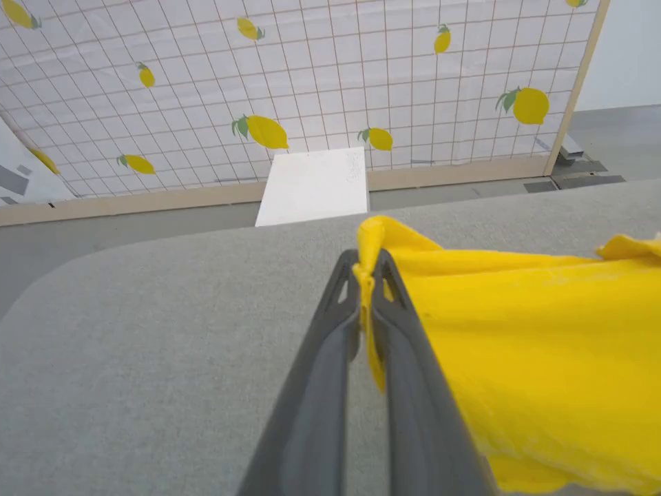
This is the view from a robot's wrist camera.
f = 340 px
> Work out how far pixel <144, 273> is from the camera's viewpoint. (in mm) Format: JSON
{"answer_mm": 321}
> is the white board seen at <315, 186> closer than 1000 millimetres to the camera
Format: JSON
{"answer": true}
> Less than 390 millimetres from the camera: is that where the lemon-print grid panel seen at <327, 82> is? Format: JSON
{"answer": false}
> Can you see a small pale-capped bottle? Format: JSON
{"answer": false}
